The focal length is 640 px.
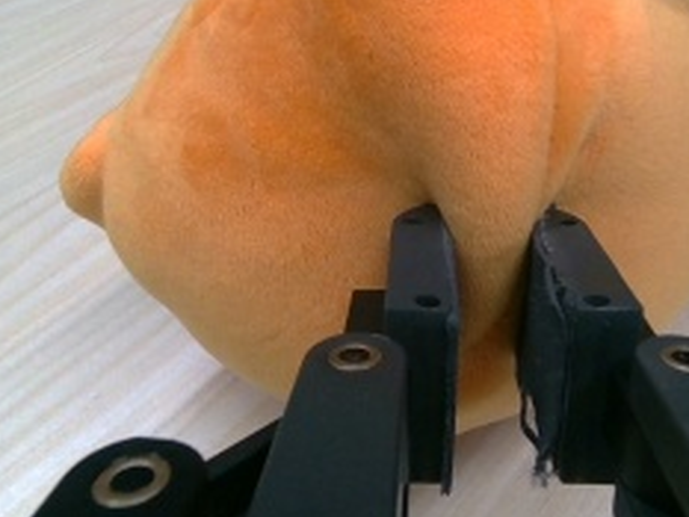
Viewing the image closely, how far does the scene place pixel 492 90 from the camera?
4.17 inches

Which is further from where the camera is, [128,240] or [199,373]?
[199,373]

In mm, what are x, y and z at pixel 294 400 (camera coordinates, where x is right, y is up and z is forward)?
(-5, -14, 65)

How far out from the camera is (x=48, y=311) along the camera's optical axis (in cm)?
20.5

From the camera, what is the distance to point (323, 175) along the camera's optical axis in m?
0.107

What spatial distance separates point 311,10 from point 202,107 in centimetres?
3.0

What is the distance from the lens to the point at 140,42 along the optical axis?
29.3 centimetres

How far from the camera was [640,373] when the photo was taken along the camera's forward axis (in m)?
0.067

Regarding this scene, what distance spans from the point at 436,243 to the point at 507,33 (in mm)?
43

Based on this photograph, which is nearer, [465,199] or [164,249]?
[465,199]

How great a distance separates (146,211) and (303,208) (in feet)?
0.115

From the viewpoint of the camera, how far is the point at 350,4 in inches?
4.35

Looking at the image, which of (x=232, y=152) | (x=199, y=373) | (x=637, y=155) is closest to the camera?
(x=637, y=155)

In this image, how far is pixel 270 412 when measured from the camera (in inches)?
7.04

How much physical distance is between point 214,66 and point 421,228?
6.0 cm

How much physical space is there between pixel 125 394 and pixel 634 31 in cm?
15.6

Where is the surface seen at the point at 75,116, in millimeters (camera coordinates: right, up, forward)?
(-104, 56, 263)

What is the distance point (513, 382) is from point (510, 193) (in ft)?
0.113

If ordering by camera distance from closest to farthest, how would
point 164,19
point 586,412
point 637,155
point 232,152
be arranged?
point 586,412 < point 637,155 < point 232,152 < point 164,19

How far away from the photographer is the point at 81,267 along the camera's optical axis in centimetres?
21.5

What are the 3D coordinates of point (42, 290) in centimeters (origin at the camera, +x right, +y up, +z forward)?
(-9.1, -1.0, 21.0)

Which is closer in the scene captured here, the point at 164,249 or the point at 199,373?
the point at 164,249

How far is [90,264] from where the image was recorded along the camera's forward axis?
0.707 ft
